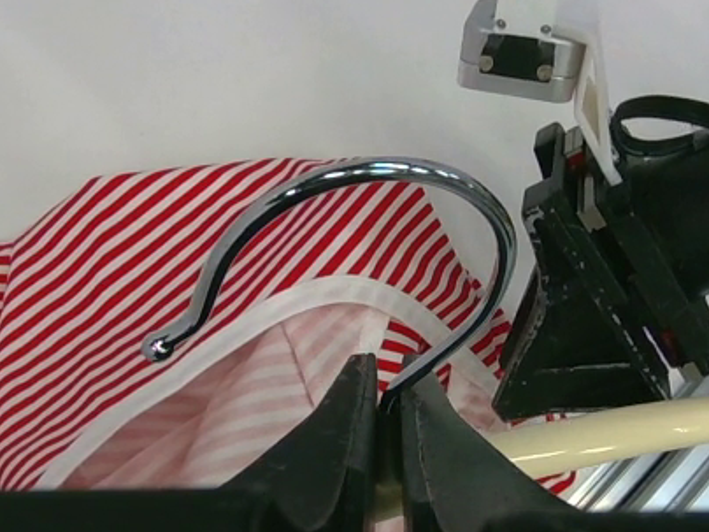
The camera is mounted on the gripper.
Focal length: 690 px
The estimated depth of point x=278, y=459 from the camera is 9 cm.
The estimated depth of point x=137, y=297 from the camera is 31 cm.
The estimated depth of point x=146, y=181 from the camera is 34 cm.
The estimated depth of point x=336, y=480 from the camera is 8 cm.
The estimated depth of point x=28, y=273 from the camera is 32 cm.
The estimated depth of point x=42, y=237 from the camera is 33 cm.
